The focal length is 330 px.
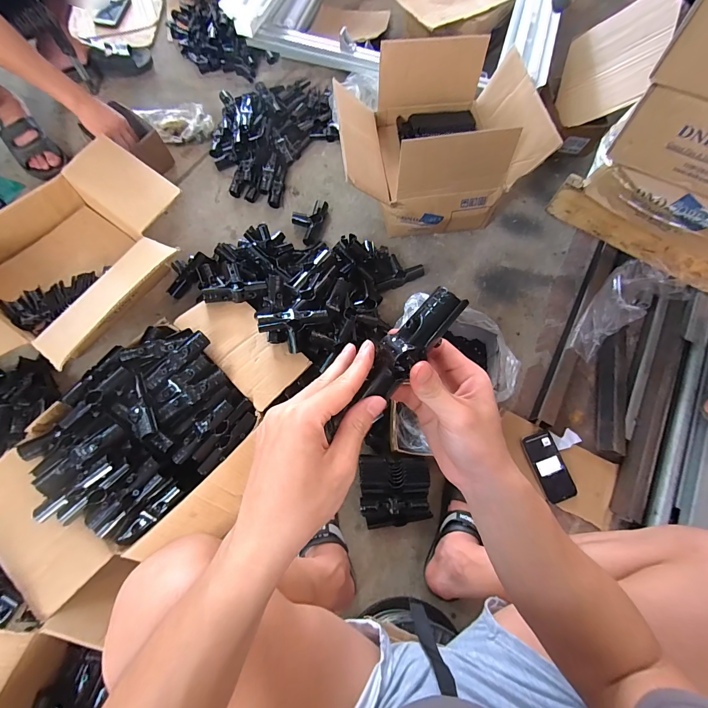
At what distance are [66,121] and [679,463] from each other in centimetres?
182.6

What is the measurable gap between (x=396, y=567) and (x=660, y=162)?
93.5cm

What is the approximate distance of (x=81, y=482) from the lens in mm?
518

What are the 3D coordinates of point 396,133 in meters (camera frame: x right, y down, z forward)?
(0.119, -0.623, 0.937)

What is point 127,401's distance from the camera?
587 millimetres

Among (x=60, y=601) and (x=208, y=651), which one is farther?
(x=60, y=601)

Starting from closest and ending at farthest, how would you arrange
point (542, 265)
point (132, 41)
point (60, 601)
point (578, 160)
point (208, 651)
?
point (208, 651)
point (60, 601)
point (542, 265)
point (578, 160)
point (132, 41)

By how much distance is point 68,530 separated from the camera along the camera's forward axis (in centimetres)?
52.7

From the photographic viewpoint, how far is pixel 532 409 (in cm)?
76.6

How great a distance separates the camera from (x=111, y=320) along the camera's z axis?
2.599 ft

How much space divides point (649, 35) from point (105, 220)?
1466 mm

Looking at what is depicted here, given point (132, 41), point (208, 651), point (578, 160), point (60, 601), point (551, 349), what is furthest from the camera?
point (132, 41)

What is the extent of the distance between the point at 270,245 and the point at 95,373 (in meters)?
0.434

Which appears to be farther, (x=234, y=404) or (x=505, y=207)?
(x=505, y=207)

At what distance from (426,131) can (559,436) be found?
2.946ft

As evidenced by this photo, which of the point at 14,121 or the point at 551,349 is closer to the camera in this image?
the point at 551,349

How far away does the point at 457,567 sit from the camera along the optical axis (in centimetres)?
56.5

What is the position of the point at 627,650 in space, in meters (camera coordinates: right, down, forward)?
(0.222, 0.241, 0.269)

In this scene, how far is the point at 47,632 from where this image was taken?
0.503 metres

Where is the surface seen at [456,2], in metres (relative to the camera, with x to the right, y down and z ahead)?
(0.333, -1.134, 1.072)

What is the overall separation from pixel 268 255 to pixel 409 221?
379mm

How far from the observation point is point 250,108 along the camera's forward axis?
3.219 feet

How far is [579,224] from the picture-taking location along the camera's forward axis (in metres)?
0.870
